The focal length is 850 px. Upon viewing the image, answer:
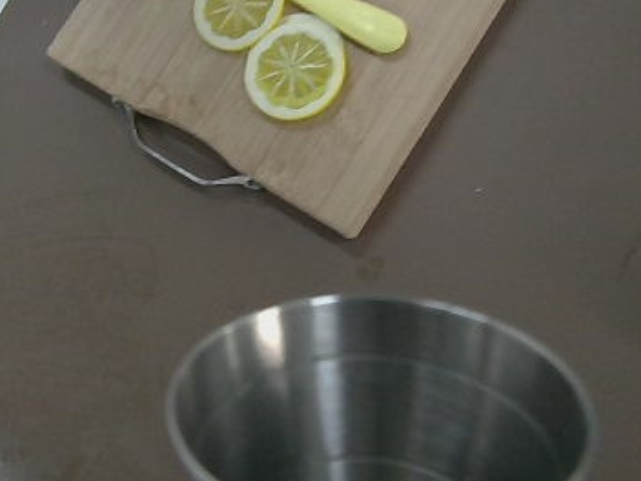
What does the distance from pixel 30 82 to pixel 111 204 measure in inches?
4.44

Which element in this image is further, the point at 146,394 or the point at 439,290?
the point at 146,394

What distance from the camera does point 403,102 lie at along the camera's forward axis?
446 millimetres

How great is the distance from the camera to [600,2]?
0.445m

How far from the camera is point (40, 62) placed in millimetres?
547

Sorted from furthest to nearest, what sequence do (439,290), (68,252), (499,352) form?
1. (68,252)
2. (439,290)
3. (499,352)

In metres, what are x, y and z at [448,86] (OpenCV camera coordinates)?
(0.069, -0.083, 0.455)

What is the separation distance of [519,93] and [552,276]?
0.098 metres

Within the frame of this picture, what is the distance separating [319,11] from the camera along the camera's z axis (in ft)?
1.527

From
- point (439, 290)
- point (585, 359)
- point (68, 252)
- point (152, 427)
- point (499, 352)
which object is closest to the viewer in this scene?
point (499, 352)

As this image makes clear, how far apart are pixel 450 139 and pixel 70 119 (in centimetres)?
24.3

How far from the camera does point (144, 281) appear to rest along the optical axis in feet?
1.603

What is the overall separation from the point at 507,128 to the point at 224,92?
0.521ft

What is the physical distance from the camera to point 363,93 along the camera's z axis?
0.455 metres

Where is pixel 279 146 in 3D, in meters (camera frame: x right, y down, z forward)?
(-0.022, -0.052, 0.462)

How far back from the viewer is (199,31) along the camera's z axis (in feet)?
1.623

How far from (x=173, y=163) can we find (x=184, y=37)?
2.99 inches

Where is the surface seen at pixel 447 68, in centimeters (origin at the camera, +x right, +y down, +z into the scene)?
(6.7, -9.1, 44.4)

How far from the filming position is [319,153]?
45.4 centimetres

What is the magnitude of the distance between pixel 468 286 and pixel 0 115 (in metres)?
0.325

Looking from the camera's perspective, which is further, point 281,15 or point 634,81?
point 281,15

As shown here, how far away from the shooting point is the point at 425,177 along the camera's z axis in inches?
17.81
